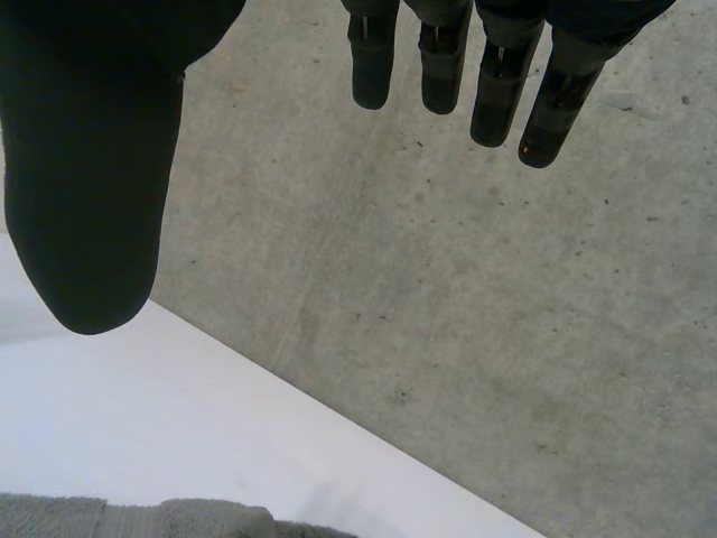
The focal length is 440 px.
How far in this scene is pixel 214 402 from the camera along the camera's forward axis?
58.6cm

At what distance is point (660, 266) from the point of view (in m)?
0.561

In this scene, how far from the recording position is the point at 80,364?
551mm

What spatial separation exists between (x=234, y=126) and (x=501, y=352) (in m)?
0.559

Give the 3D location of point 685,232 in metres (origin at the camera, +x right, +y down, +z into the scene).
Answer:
(0.418, -0.042, 0.553)

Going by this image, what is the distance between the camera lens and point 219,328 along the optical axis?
29.84 inches

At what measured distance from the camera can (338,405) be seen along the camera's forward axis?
69.3cm

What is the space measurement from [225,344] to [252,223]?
21.2 cm

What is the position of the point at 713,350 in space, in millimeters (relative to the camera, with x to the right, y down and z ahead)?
(447, 106, 545)

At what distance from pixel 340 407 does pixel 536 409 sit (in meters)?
0.288

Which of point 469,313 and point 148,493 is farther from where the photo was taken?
point 469,313

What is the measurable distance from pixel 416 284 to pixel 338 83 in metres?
0.335

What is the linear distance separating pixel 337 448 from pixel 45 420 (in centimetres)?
34.4

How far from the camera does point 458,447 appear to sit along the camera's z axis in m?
0.639

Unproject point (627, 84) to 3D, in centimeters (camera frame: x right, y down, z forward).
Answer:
(35.6, -23.6, 57.0)

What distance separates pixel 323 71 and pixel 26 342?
0.563 m

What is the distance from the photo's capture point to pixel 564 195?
59.4 centimetres

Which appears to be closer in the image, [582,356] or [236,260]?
[582,356]

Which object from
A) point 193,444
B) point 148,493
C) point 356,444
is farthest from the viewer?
point 356,444

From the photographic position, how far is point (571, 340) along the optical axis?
23.34 inches

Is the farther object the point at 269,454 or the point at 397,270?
the point at 397,270

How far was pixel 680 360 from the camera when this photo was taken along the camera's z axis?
1.822 ft

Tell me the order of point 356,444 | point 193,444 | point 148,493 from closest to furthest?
point 148,493 → point 193,444 → point 356,444
